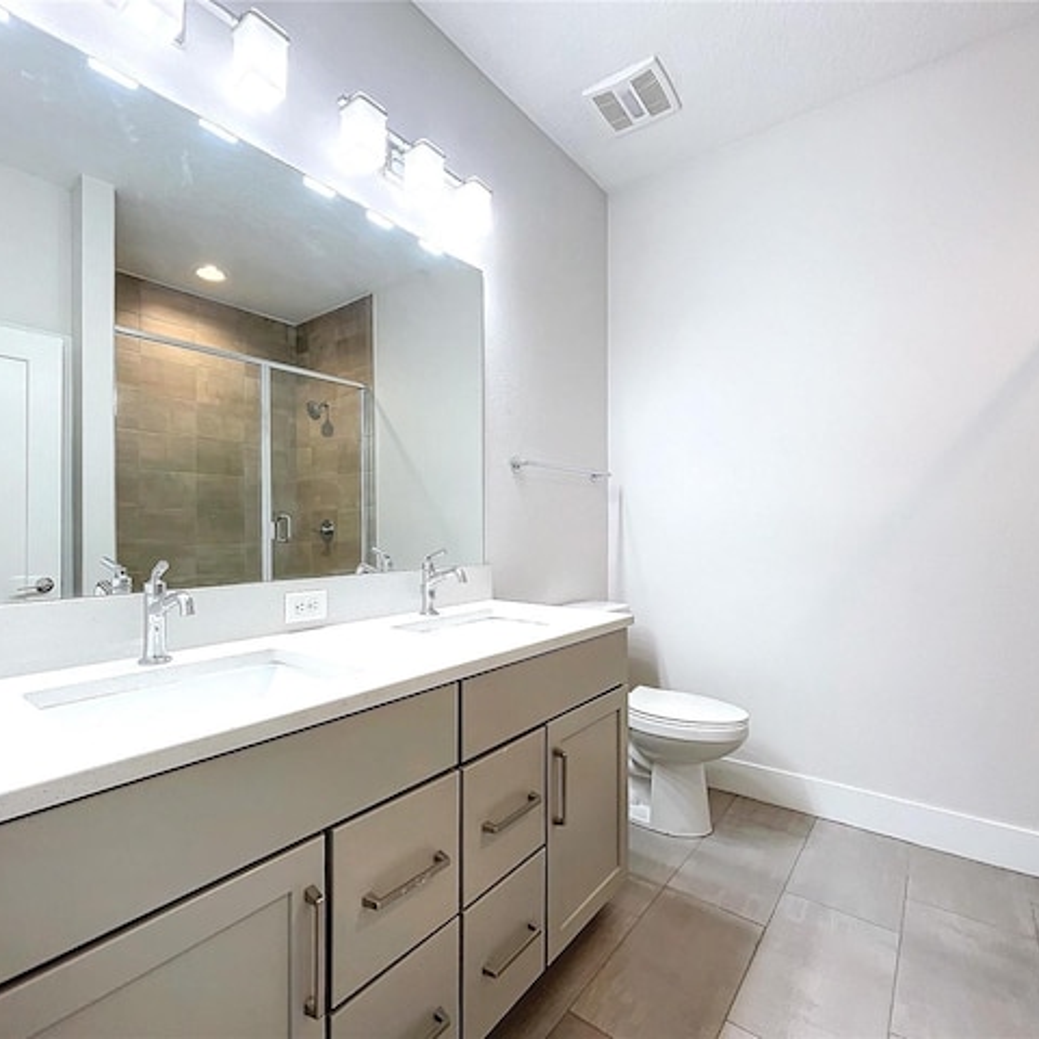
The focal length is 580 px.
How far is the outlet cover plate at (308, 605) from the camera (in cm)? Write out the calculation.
Edges: (284, 607), (327, 607)
Physical span ≈ 10.8 cm
Apparent span = 327 - 284 = 43 px
Distance from the camera = focal length × physical span / apparent span = 580 × 10.8 / 43 = 145.7 cm
